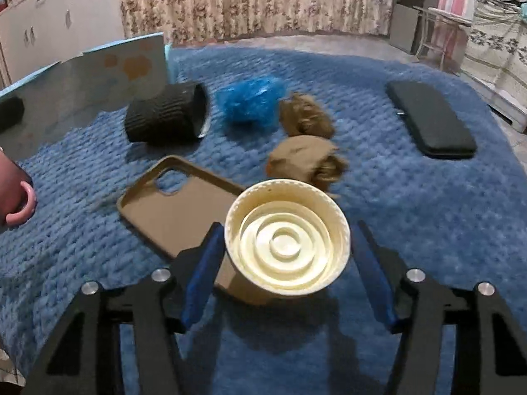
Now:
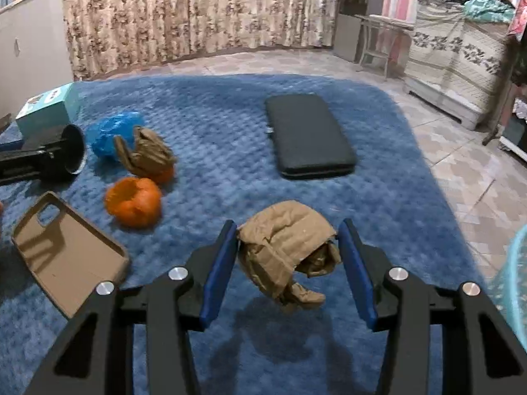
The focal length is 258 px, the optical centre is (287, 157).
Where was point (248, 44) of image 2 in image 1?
[306, 27]
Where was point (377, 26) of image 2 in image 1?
[433, 19]
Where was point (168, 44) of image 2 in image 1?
[225, 22]
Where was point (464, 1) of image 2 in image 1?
[520, 3]
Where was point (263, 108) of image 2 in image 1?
[384, 91]
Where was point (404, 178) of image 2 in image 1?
[509, 166]
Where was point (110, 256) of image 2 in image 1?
hidden
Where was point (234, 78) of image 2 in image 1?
[346, 59]
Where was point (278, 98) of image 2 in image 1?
[399, 83]
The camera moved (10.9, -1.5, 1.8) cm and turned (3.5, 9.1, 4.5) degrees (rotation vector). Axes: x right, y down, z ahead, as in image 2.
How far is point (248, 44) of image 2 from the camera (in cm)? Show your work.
Match in image 1: (306, 27)
Lens distortion: too large to triangulate
Depth by eye ≈ 246.1 cm
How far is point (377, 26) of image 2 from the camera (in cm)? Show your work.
Match in image 1: (433, 19)
Lens distortion: too large to triangulate
Depth by eye ≈ 217.7 cm
